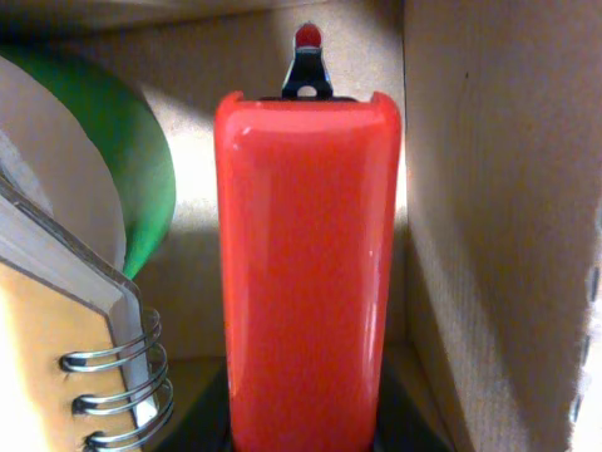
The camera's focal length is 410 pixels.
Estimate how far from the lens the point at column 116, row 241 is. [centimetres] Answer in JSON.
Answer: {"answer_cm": 8.8}
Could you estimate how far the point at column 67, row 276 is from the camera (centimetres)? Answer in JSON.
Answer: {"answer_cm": 6.5}
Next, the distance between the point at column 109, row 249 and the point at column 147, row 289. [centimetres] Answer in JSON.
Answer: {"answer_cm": 8.1}
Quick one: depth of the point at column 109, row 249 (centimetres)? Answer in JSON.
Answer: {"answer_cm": 8.5}
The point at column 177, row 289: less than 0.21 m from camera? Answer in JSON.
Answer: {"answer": true}
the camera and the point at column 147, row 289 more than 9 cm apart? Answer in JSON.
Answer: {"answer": true}
